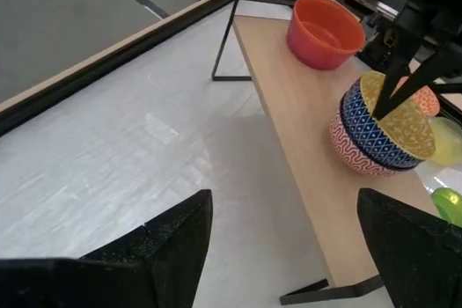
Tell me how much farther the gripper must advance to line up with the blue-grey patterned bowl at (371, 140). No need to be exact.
19 cm.

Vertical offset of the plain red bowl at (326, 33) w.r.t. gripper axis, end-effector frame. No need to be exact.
Up by 8 cm.

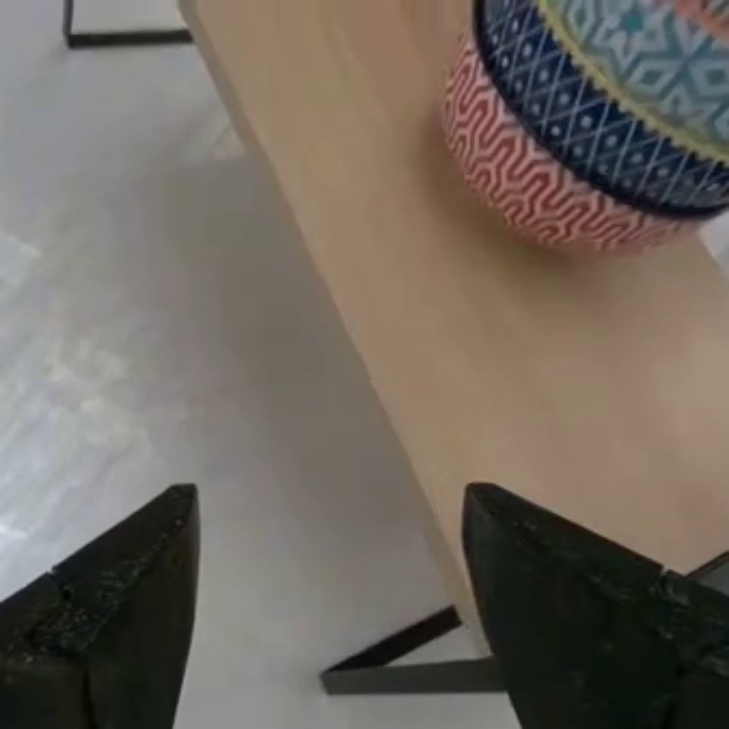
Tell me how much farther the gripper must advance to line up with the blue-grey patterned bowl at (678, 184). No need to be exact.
12 cm.

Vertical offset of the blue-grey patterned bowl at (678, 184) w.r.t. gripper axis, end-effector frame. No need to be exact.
Up by 4 cm.

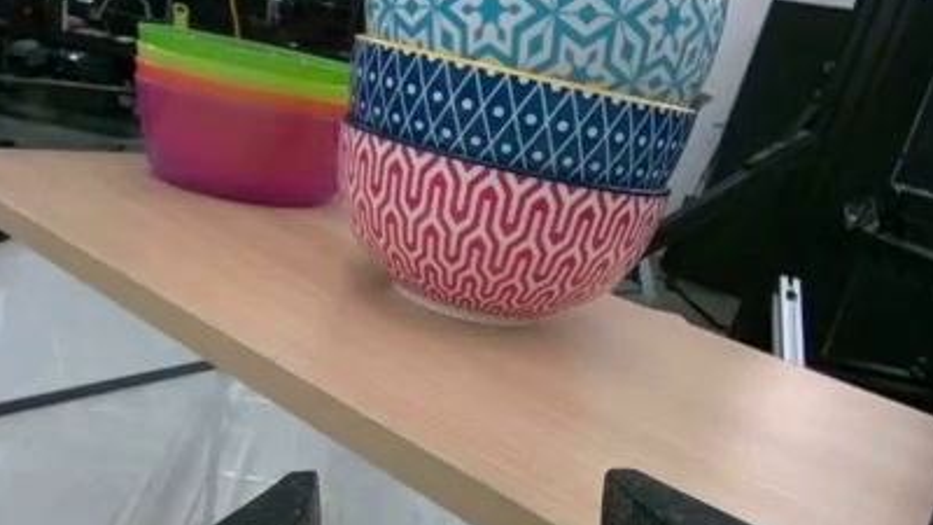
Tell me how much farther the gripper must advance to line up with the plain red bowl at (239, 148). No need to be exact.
25 cm.

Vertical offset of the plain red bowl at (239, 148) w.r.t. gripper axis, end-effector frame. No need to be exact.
Up by 4 cm.

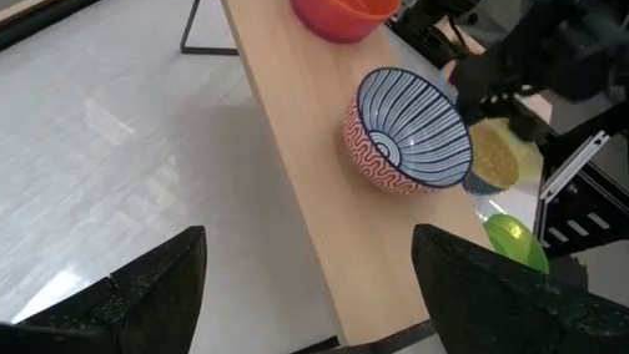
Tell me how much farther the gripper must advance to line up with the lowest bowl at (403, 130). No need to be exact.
27 cm.

